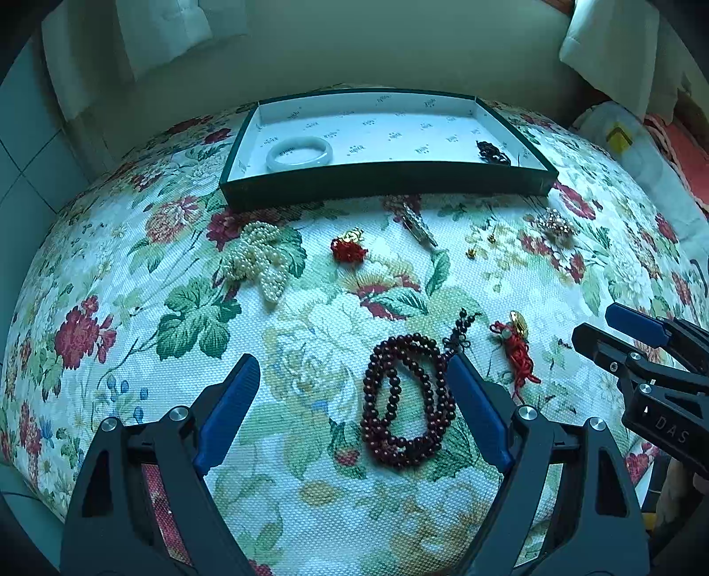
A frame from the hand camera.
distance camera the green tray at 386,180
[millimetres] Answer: 213 mm
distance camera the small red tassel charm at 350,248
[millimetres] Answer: 185 mm
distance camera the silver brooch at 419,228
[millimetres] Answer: 197 mm
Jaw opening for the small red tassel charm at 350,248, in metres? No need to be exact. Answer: 0.02 m
